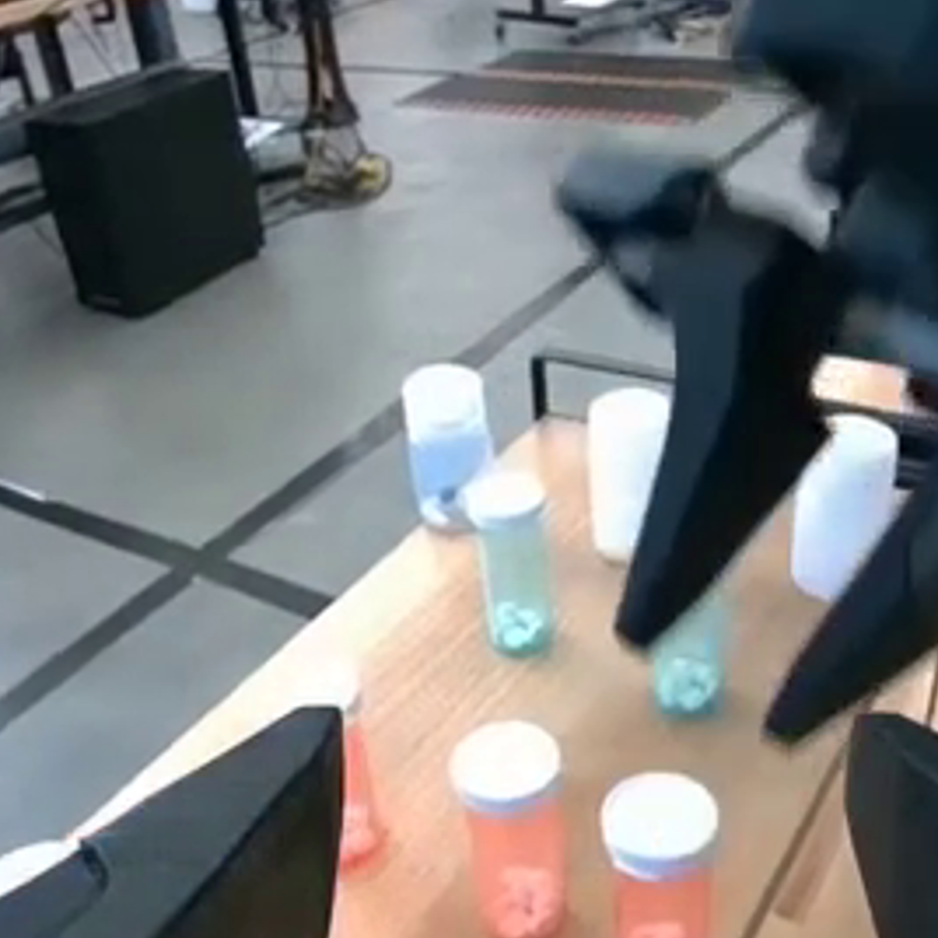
**Question:** Suppose something hits the white cap at pixel 659,810 on the side next to the pink bottle at pixel 502,768. Does the white cap at pixel 659,810 move left or right in the image?
(A) left (B) right
**Answer:** B

**Question:** If the image were mirrored left to right before planning, on which side, left or right, would the white cap at pixel 659,810 appear?
(A) left (B) right
**Answer:** A

